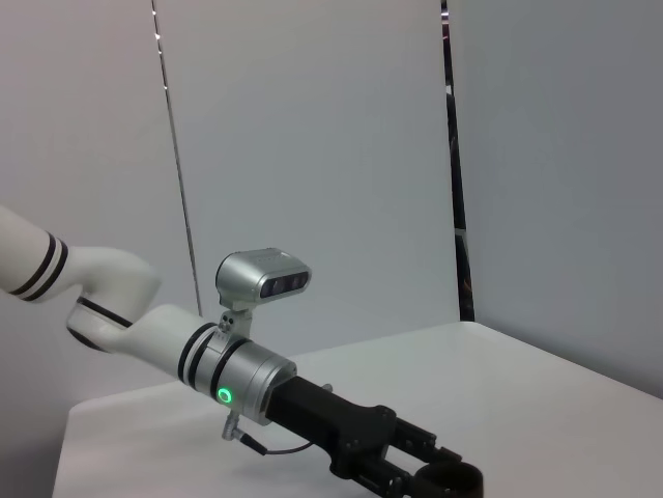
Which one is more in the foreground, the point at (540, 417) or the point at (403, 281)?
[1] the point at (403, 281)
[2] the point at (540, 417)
[2]
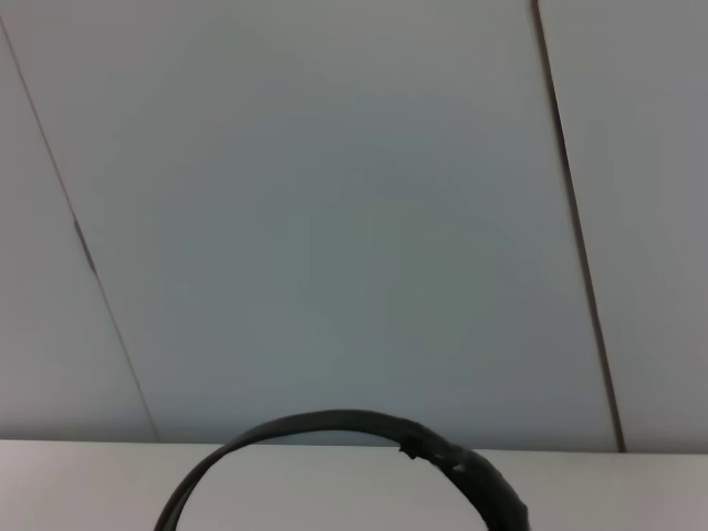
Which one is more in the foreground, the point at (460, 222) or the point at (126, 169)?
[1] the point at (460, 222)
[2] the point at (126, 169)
[1]
